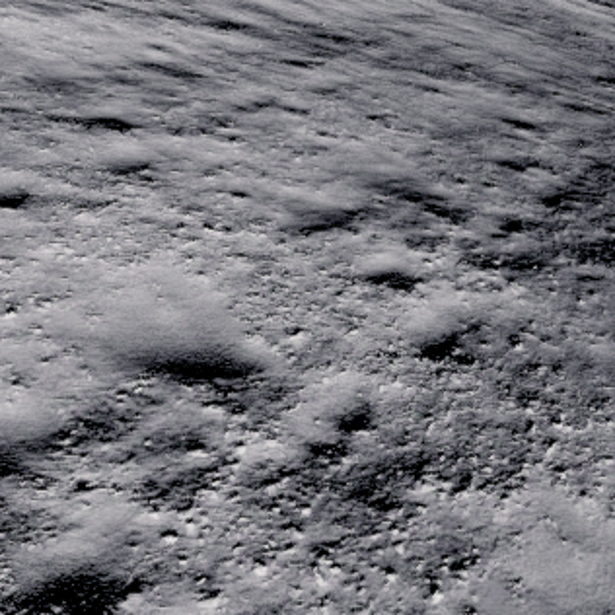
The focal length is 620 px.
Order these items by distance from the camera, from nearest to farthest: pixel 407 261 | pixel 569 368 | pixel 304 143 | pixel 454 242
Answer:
pixel 569 368, pixel 407 261, pixel 454 242, pixel 304 143

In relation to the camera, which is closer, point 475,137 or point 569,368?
point 569,368

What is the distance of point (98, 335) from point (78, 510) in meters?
1.60

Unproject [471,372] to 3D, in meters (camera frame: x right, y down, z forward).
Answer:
(1.65, 0.64, 5.99)

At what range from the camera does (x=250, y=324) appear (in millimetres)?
6049

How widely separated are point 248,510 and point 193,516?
37 centimetres

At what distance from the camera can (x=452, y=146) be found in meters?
9.68

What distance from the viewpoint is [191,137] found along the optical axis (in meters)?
8.35

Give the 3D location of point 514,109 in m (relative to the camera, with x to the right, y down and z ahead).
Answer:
(4.07, -3.86, 11.54)

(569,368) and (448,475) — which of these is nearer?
(448,475)

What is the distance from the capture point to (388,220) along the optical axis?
7691 mm

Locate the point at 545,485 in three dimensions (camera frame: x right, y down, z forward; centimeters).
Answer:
(204, 152, 506)

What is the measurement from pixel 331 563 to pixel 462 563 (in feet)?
3.20

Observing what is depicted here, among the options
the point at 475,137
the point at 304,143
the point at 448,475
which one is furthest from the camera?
the point at 475,137

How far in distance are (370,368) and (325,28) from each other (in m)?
9.41

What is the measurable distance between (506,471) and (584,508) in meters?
0.70

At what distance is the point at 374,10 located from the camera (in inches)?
575

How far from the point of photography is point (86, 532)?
450 cm

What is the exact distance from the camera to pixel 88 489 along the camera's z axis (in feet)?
15.4

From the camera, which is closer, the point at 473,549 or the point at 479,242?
the point at 473,549

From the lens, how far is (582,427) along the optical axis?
18.2ft

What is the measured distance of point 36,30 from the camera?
976 centimetres

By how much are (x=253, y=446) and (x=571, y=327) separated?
12.4 feet
